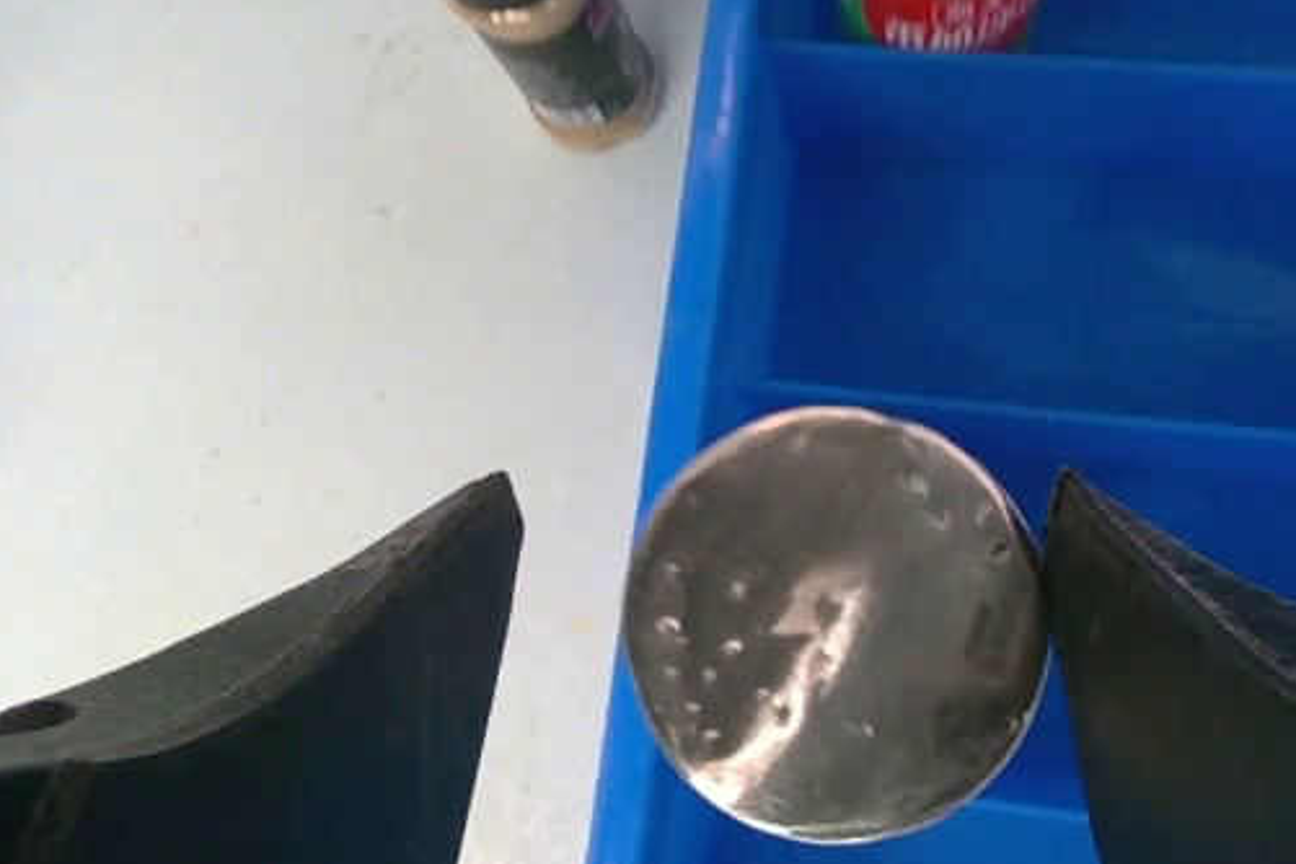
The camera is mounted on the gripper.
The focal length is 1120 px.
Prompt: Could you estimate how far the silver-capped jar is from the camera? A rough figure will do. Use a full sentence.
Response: The silver-capped jar appears at a camera distance of 13 centimetres.

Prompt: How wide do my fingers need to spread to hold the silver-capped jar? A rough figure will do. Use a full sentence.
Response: Edge to edge, the silver-capped jar spans 5 centimetres.

